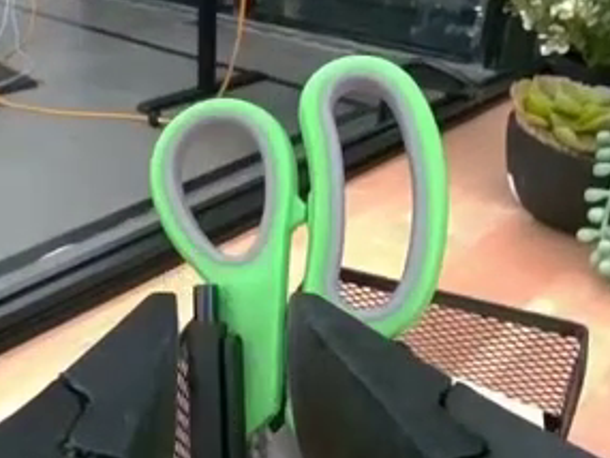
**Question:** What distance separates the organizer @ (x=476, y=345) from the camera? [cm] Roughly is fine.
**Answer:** 29 centimetres

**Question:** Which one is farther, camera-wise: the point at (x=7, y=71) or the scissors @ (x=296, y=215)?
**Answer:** The point at (x=7, y=71)

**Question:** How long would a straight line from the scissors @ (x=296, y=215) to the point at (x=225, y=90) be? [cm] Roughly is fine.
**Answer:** 321 centimetres

